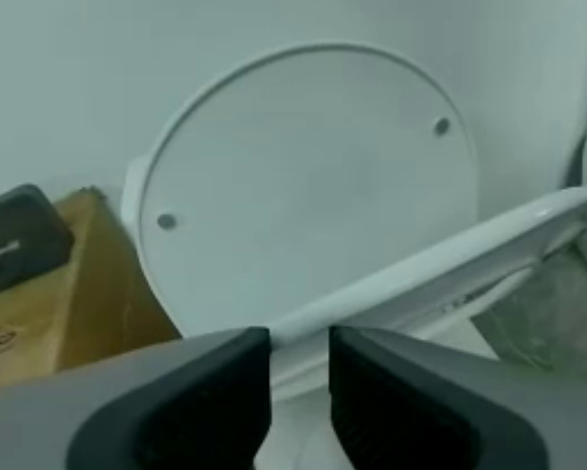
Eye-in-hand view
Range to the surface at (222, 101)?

258 mm

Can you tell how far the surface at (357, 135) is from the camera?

304 mm

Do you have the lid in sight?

yes

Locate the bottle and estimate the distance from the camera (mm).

bottle not visible

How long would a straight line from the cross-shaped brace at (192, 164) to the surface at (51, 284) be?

cross-shaped brace not visible

